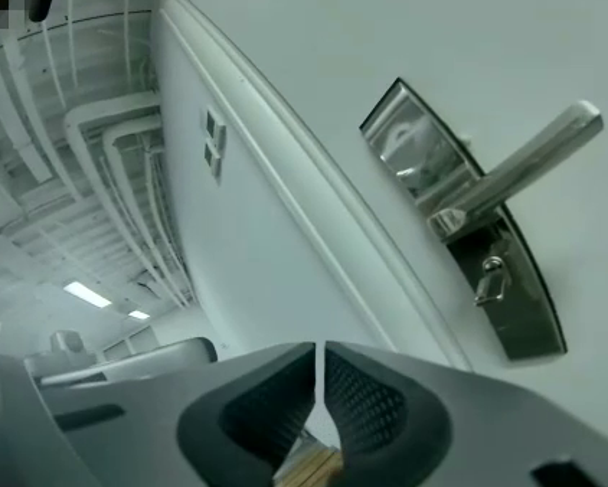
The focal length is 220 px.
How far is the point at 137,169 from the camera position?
1.49 meters

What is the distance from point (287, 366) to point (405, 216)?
0.684 ft

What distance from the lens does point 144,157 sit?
117.0 cm

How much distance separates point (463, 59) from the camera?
0.12 metres

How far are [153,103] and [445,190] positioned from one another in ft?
4.47

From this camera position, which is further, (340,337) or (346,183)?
(340,337)

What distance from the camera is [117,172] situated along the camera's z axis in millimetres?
1116

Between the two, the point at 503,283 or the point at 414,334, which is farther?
the point at 414,334

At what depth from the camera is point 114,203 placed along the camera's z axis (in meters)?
1.33

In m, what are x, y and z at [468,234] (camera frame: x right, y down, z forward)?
(0.155, -0.008, 0.173)

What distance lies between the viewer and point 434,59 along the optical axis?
135mm

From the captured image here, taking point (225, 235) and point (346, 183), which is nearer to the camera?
point (346, 183)

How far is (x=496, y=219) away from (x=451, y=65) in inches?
5.47

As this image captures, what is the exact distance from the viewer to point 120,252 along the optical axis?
225.9 cm

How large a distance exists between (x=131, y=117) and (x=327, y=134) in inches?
52.77

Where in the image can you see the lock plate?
(519, 320)

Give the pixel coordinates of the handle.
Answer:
(533, 157)

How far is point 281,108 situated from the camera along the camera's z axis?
0.990ft

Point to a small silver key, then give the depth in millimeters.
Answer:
(486, 284), 169 millimeters

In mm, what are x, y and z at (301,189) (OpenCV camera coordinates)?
(-4, -81, 321)
